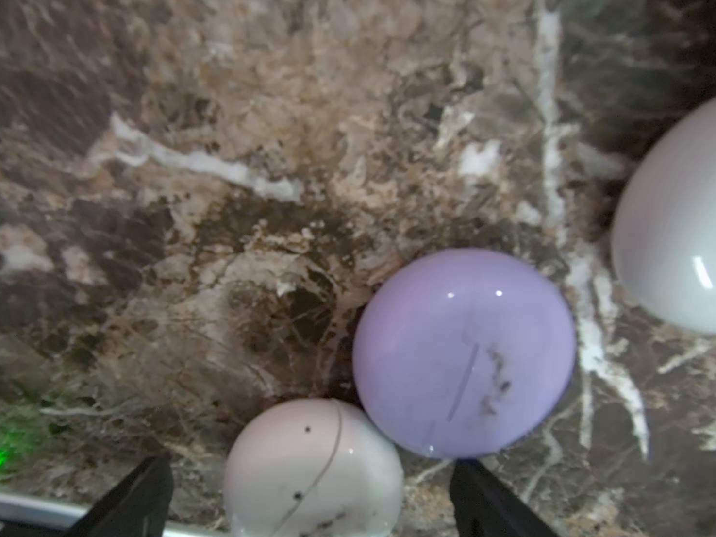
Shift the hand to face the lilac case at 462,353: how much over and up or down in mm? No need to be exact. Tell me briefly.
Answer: Approximately 31 mm right and 47 mm up.
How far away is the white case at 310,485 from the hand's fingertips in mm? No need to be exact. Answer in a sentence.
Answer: It measures 18 mm.
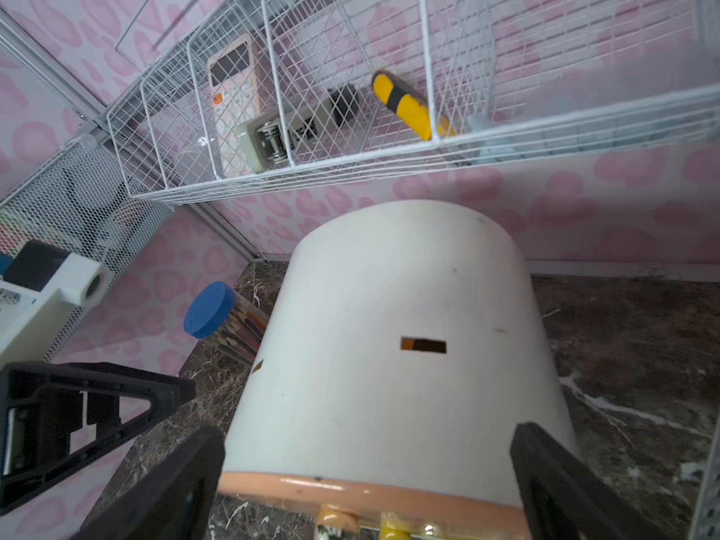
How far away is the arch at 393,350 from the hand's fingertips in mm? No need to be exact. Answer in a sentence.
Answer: It measures 60 mm.
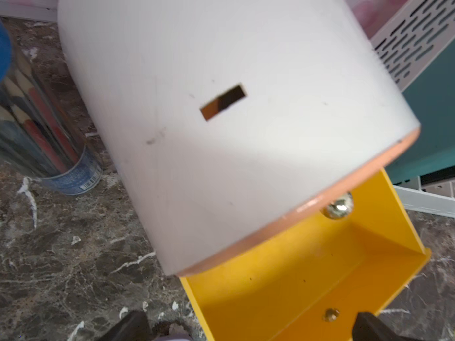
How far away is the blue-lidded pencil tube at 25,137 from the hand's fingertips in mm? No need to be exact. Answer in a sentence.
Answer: It measures 192 mm.
